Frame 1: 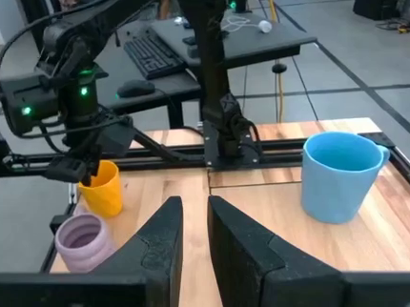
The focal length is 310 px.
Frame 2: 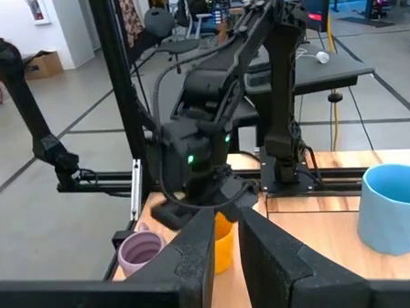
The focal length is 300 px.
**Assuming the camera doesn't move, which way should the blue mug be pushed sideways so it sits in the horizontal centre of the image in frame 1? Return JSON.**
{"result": "left"}

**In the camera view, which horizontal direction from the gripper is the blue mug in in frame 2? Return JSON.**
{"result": "right"}

